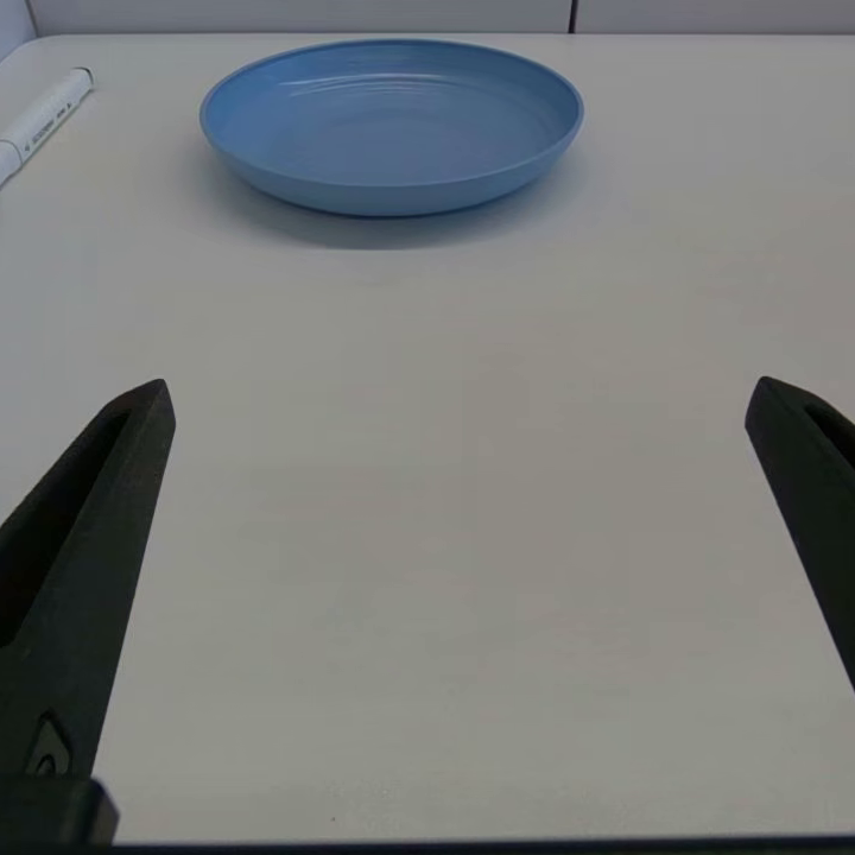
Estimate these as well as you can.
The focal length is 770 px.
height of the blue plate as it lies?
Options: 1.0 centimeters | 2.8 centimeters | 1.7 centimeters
2.8 centimeters
